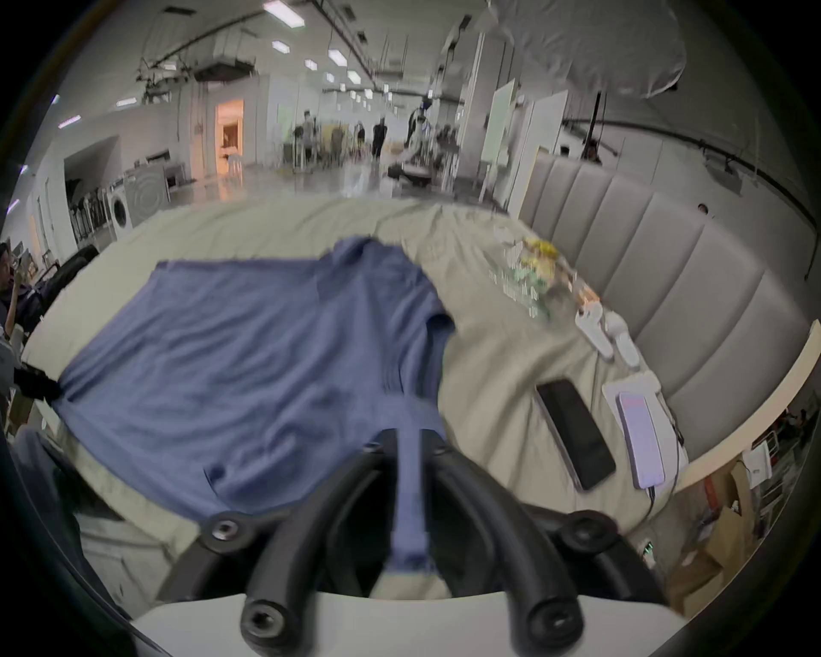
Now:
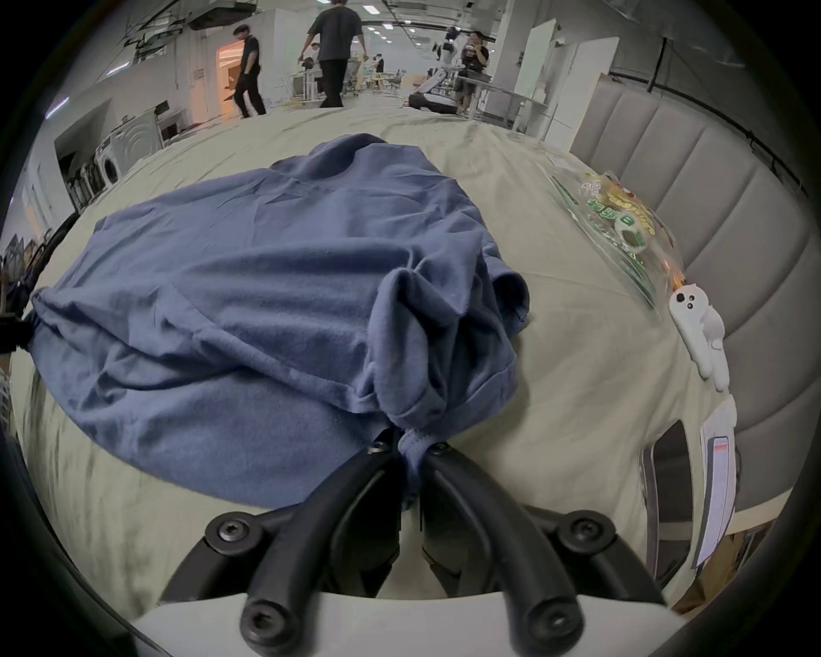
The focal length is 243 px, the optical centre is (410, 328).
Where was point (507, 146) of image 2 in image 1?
[462, 228]
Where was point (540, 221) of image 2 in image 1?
[470, 284]
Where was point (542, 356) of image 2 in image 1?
[460, 346]
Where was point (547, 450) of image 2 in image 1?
[463, 379]
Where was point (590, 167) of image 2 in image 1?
[532, 228]
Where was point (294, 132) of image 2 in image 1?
[313, 223]
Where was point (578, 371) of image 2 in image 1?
[480, 352]
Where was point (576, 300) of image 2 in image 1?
[484, 323]
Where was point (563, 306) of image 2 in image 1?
[475, 326]
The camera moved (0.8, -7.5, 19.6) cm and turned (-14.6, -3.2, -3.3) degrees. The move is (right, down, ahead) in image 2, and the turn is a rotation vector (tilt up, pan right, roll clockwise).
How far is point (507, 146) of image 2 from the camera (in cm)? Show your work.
Match in image 1: (462, 228)
Lens distortion: too large to triangulate
Estimated depth ≈ 41.8 cm
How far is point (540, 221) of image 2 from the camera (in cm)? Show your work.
Match in image 1: (470, 284)
Lens distortion: too large to triangulate
Estimated depth ≈ 23.1 cm
